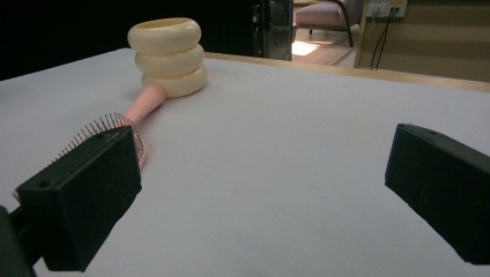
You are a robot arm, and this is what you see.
Q: the cream ribbed holder how wide
A: 9.9 centimeters
